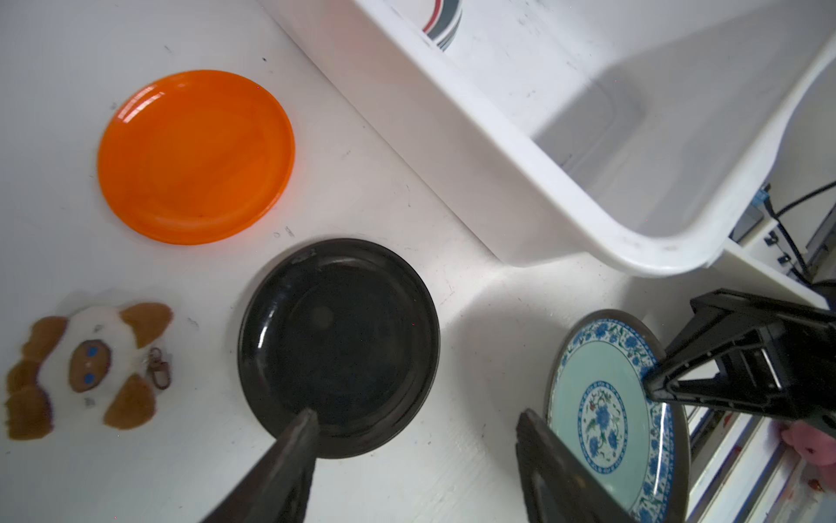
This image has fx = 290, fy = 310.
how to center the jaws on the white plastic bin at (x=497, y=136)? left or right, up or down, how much 3.7 centimeters to the right and 7.3 centimeters up
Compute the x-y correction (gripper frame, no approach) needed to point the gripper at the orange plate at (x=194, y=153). 18.9 centimeters to the left and 4.7 centimeters up
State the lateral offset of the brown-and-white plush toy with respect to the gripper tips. 21.0 centimeters to the left
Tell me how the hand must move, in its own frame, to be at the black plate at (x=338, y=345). 5.9 centimeters to the left, 7.7 centimeters down and 11.9 centimeters forward
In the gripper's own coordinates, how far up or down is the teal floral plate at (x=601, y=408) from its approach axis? 10.3 centimeters down
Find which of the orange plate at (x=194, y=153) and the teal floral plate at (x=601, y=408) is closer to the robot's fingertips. the teal floral plate
